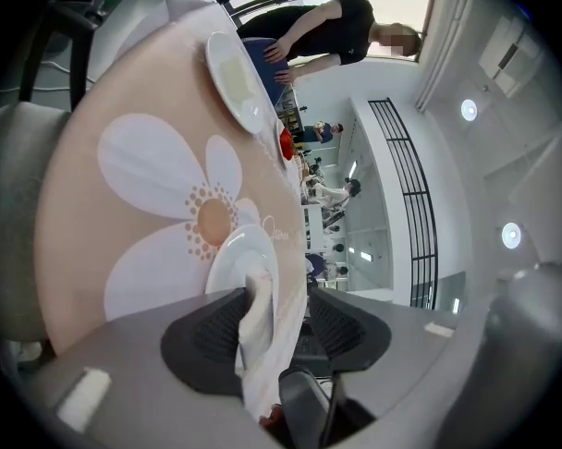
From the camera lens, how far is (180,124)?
72 mm

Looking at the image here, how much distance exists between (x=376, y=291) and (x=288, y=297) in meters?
3.240

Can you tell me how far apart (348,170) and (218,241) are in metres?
5.146

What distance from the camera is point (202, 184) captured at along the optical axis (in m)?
0.096

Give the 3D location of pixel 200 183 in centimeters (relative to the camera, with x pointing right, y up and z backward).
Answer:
(-6.0, 3.0, -9.3)

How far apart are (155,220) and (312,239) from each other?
3.211ft

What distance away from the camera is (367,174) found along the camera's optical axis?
3.406m

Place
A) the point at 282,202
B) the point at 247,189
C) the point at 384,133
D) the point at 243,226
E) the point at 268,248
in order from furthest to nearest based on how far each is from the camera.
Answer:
1. the point at 384,133
2. the point at 282,202
3. the point at 268,248
4. the point at 247,189
5. the point at 243,226

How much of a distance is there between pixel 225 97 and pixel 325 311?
19.6 cm

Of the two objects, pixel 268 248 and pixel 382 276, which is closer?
pixel 268 248

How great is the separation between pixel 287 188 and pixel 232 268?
0.321 meters

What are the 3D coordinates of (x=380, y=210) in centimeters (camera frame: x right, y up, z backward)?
(240.9, 33.9, -296.8)

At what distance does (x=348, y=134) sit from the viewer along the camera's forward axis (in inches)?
156.10

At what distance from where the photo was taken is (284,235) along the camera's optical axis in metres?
0.310

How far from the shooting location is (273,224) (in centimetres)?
24.7

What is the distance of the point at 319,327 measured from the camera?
0.077 meters

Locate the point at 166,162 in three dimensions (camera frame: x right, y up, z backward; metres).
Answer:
(-0.069, 0.037, -0.066)

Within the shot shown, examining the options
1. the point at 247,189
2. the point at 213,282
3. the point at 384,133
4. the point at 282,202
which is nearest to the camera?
the point at 213,282

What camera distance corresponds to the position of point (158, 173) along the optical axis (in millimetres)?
61

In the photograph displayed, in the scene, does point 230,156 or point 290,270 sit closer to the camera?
point 230,156

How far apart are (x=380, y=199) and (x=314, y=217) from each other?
2.905 meters

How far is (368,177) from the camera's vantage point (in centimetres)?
339.8

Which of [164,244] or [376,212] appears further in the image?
[376,212]
